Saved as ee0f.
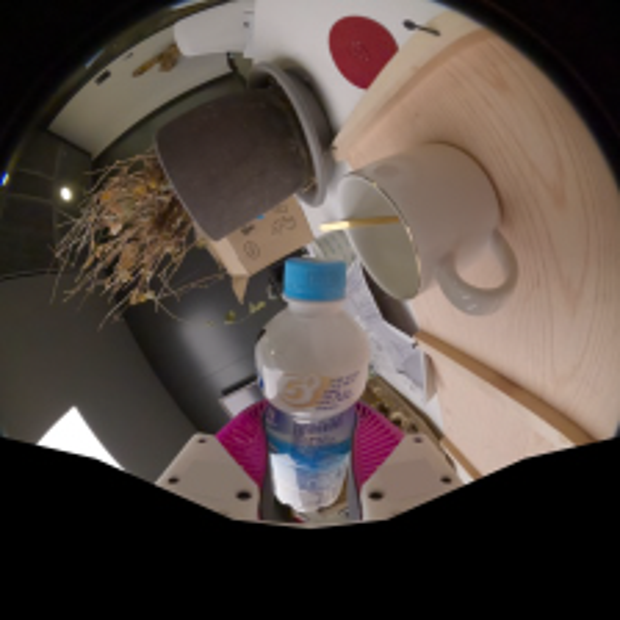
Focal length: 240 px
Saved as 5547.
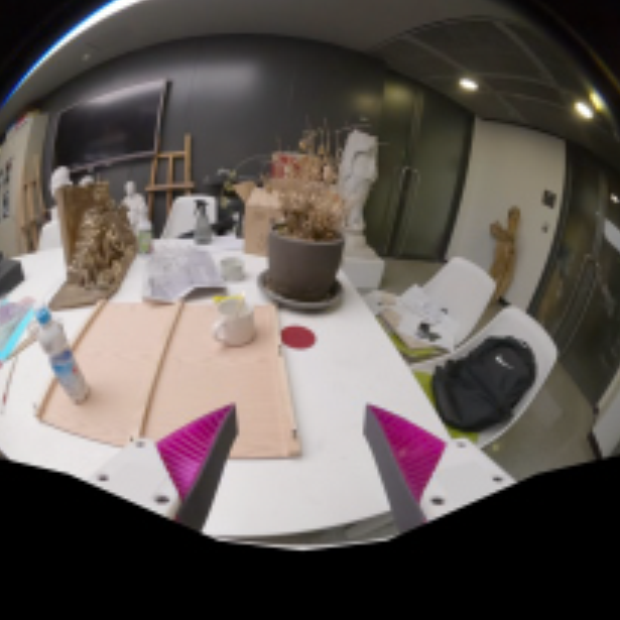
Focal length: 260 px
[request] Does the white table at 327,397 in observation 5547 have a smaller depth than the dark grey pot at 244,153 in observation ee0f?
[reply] no
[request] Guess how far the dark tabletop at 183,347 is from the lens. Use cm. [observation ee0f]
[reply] approx. 233.8cm
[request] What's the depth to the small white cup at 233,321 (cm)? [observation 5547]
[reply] approx. 55.7cm
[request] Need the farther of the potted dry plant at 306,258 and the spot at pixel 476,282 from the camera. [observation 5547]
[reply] the spot at pixel 476,282
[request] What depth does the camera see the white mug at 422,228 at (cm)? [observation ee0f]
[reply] approx. 9.6cm
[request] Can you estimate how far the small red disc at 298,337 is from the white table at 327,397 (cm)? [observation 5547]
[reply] approx. 19.7cm
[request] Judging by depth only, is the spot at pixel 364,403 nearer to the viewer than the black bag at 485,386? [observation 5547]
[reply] yes
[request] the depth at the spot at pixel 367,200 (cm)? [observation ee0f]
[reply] approx. 15.0cm
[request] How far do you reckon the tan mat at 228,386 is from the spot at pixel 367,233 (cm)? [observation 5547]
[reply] approx. 315.0cm
